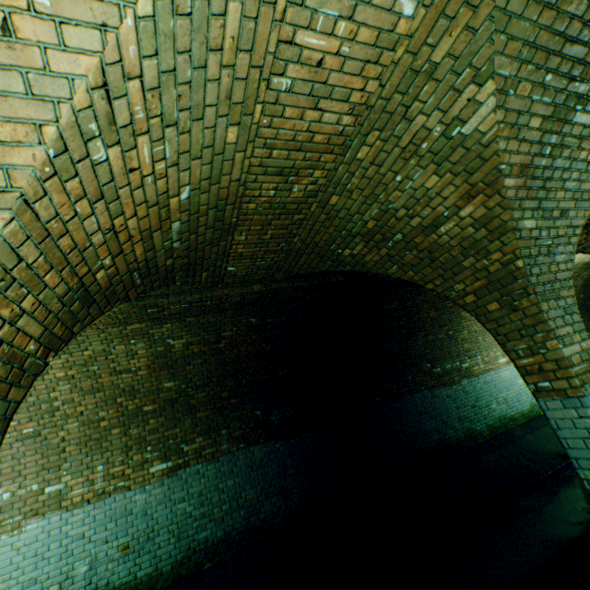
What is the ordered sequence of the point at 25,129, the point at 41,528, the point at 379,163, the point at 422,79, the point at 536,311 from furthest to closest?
the point at 41,528, the point at 536,311, the point at 379,163, the point at 422,79, the point at 25,129

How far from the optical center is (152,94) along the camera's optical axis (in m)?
1.57

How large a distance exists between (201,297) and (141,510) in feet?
13.4

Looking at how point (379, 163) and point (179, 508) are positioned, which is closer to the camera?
point (379, 163)

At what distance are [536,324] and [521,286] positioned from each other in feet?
1.39

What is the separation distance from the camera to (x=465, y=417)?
816cm

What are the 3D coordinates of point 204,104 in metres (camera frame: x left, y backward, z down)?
(0.57, -1.84, -1.18)

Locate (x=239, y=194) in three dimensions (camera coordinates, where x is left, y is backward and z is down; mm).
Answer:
(528, -2791, -955)

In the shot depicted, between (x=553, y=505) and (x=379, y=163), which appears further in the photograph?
(x=553, y=505)

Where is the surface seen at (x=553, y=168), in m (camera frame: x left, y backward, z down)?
(-2.45, -2.79, -1.20)

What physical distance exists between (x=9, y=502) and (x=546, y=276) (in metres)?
8.18

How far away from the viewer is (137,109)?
5.17ft

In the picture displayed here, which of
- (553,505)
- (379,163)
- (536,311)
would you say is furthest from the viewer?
(553,505)

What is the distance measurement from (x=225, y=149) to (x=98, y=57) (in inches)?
40.8

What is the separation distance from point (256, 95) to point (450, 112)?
59.3 inches

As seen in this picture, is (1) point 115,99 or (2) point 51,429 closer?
(1) point 115,99

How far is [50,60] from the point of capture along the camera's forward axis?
1219mm

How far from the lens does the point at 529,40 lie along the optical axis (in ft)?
6.50

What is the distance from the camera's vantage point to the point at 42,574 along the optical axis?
4.57 m

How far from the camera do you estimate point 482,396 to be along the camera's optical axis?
28.3ft

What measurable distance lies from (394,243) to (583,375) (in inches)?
87.8

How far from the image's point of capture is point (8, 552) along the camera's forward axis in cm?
455

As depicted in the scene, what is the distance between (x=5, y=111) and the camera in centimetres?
123
